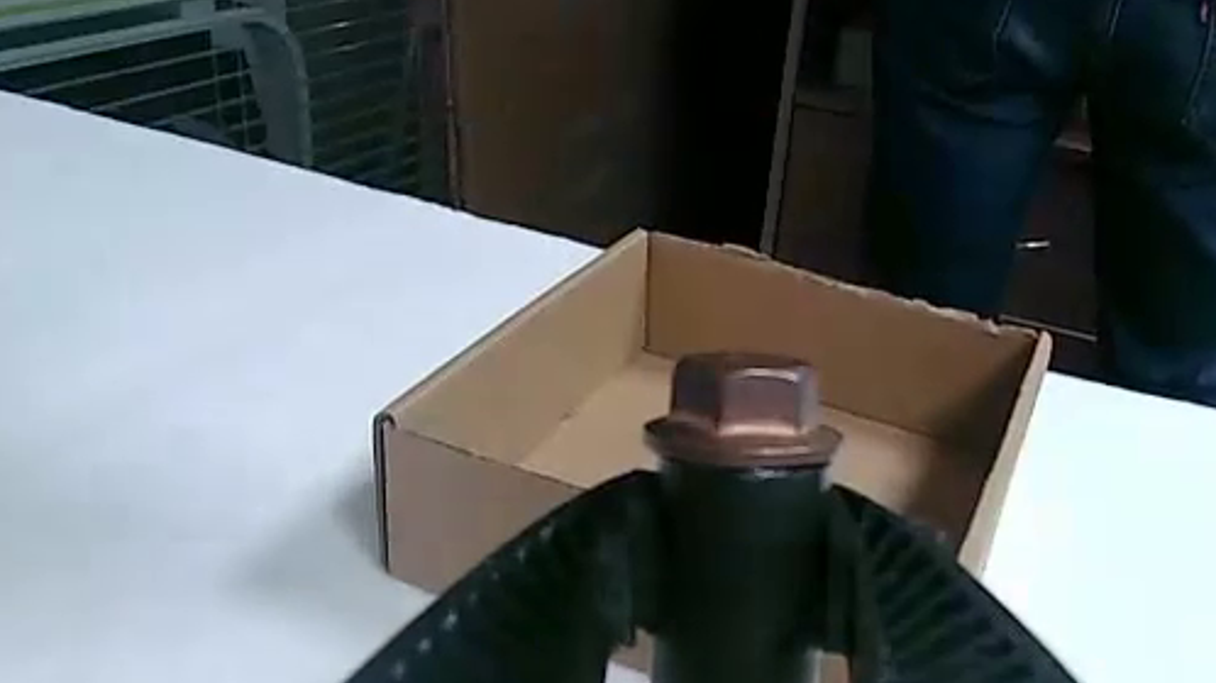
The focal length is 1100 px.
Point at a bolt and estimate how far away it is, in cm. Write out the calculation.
Position in the image: (745, 408)
Endpoints: (743, 354), (743, 467)
Span in pixels = 467 - 354 = 113 px
True span: about 1.3 cm
Distance from the camera = focal length * true span / span in pixels = 1100 * 1.3 / 113 = 12.7 cm
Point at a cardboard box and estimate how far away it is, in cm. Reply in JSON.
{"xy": [540, 408], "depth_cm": 37.0}
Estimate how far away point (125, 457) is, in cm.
33.8
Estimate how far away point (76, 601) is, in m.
0.284
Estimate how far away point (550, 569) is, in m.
0.114
